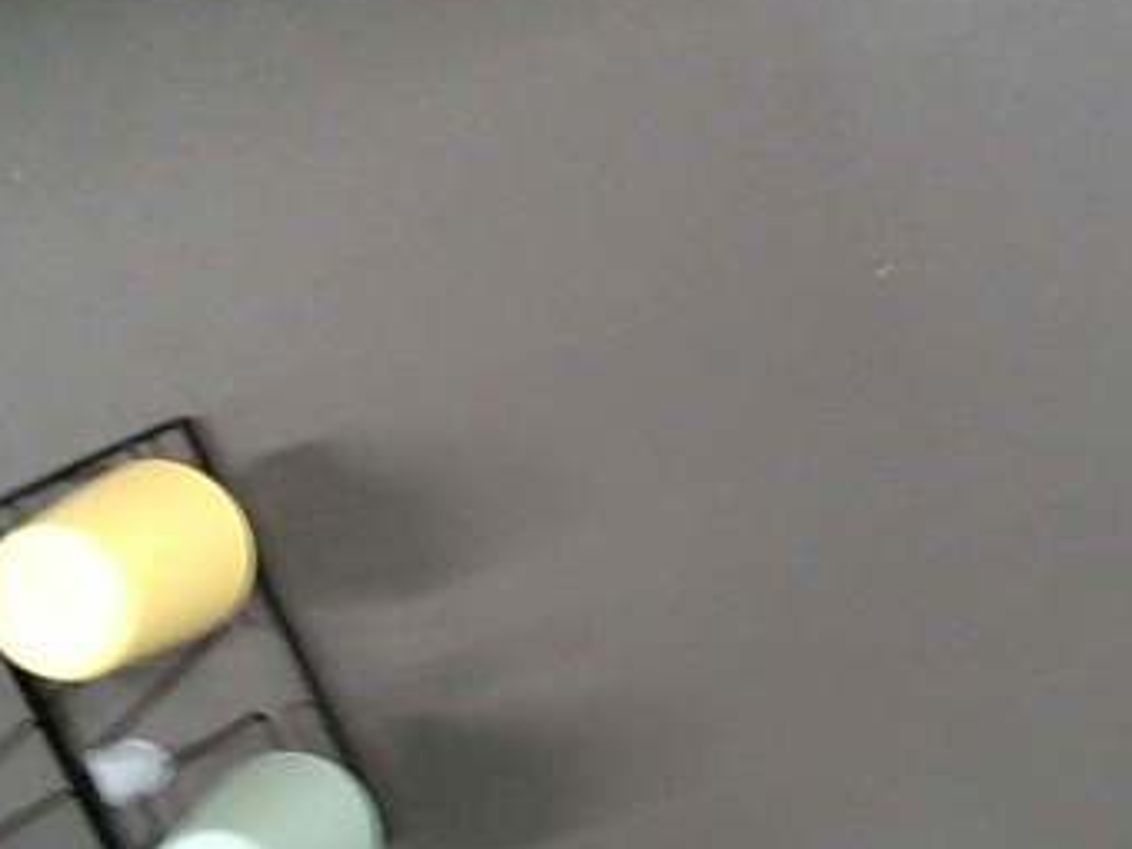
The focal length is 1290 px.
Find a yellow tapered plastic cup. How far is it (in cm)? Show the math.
Location: (131, 567)
Endpoints: (70, 494), (159, 650)
Span in the image = √((159 − 70)² + (650 − 494)²) = 180 px
True span ≈ 6.9 cm
Depth = focal length × true span / span in the image = 1290 × 6.9 / 180 = 49.5 cm
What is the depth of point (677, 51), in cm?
55.7
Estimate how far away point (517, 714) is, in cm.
61.7
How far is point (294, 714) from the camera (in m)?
0.617
